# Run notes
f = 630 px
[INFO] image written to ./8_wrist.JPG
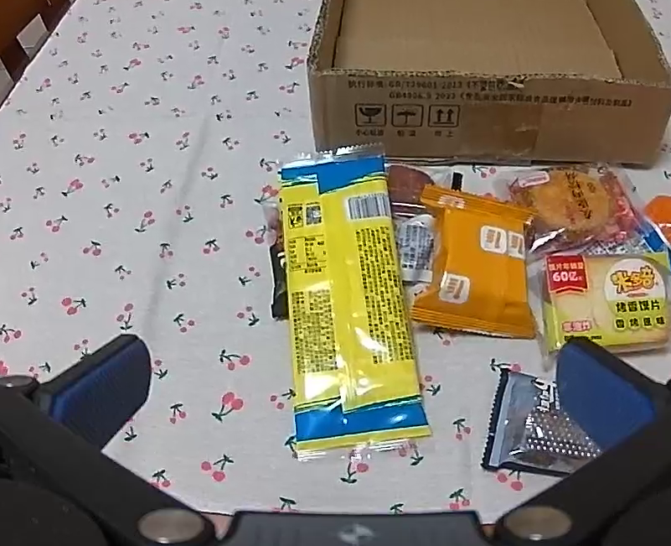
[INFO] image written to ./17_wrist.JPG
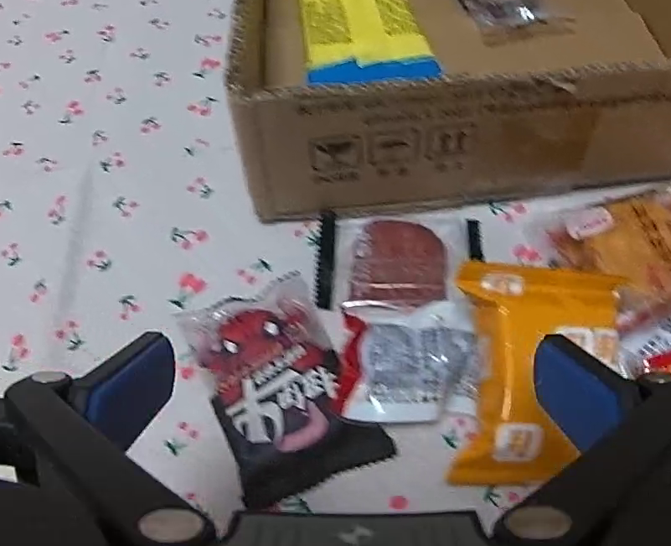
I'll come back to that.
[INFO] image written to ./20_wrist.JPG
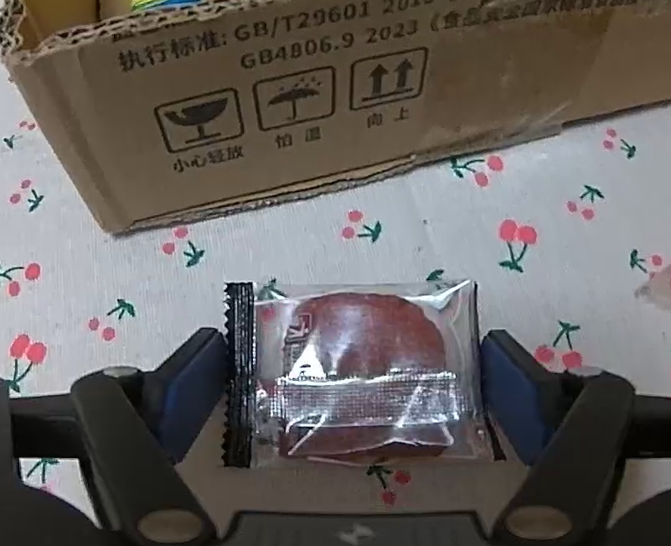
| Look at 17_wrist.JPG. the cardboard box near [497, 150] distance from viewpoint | 25.6 cm |
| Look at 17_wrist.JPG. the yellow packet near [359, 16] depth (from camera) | 31.9 cm |
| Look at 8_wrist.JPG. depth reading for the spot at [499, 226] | 34.4 cm |
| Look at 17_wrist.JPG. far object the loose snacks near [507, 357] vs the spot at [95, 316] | the spot at [95, 316] |
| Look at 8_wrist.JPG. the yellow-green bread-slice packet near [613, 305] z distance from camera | 32.7 cm |
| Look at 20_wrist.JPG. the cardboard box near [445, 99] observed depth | 16.4 cm |
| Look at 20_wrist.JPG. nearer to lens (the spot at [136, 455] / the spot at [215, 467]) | the spot at [136, 455] |
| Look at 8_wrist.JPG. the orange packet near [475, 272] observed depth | 32.9 cm |
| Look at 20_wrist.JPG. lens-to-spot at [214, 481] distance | 15.0 cm |
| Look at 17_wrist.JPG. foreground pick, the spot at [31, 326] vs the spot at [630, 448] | the spot at [630, 448] |
